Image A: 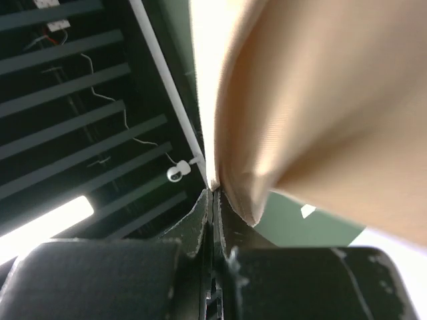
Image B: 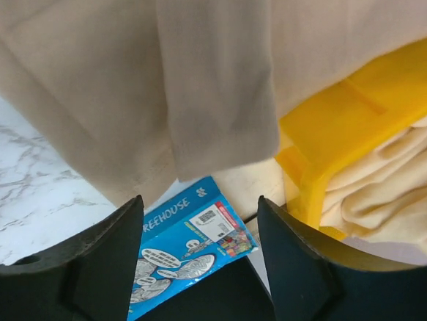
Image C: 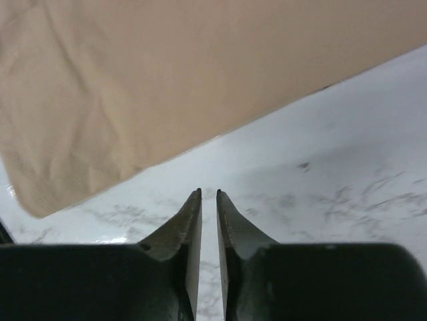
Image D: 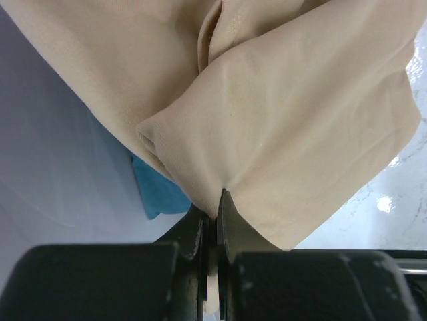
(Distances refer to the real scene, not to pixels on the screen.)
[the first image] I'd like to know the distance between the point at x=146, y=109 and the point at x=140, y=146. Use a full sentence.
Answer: The estimated distance from the point at x=140, y=146 to the point at x=146, y=109 is 0.23 m.
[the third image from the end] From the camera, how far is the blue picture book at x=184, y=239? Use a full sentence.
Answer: The blue picture book at x=184, y=239 sits 0.24 m from the camera.
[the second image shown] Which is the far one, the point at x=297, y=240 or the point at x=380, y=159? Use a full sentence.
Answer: Checking the point at x=297, y=240 against the point at x=380, y=159, the farther from the camera turns out to be the point at x=380, y=159.
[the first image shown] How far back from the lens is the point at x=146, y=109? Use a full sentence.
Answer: The picture puts the point at x=146, y=109 at a depth of 1.58 m.
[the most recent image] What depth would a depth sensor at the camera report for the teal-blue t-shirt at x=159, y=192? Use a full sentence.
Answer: The z-distance from the camera to the teal-blue t-shirt at x=159, y=192 is 0.30 m.
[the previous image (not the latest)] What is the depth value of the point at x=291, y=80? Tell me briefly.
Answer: The depth of the point at x=291, y=80 is 0.17 m.
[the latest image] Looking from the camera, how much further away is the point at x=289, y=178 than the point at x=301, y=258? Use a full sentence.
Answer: The additional distance from the camera to the point at x=289, y=178, beyond the point at x=301, y=258, is 0.17 m.
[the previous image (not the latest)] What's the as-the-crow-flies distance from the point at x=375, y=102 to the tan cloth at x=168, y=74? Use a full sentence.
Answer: Taking depth into account, the point at x=375, y=102 and the tan cloth at x=168, y=74 are 0.14 m apart.
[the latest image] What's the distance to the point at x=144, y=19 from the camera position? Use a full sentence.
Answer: The distance from the camera to the point at x=144, y=19 is 0.16 m.
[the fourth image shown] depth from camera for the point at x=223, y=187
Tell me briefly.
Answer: The depth of the point at x=223, y=187 is 0.14 m.
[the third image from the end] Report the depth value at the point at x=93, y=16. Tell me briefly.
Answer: The point at x=93, y=16 is at a depth of 0.11 m.
